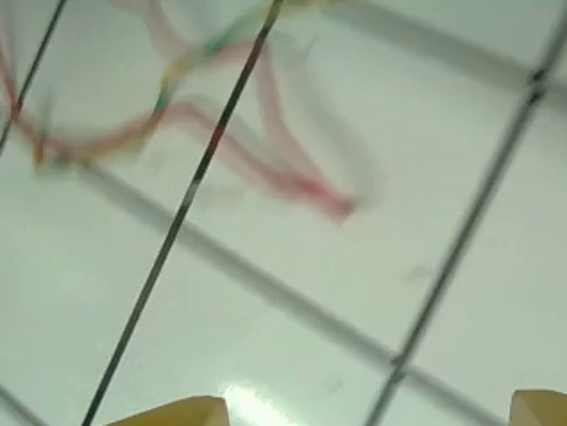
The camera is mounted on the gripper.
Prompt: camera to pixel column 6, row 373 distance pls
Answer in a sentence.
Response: Pixel column 6, row 373 lies at roughly 308 millimetres from the camera.

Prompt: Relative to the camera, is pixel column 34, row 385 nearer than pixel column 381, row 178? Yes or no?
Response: no

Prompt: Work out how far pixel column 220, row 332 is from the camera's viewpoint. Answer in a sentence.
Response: Seen from the camera, pixel column 220, row 332 lies at a depth of 260 millimetres.

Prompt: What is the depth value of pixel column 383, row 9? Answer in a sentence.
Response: Pixel column 383, row 9 is at a depth of 235 millimetres.

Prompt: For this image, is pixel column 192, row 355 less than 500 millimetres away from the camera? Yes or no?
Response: yes

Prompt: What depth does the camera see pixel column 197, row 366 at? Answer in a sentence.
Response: The camera depth at pixel column 197, row 366 is 264 millimetres.

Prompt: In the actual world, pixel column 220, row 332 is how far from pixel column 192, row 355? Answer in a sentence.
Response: In the real scene, pixel column 220, row 332 and pixel column 192, row 355 are separated by 15 millimetres, point to point.

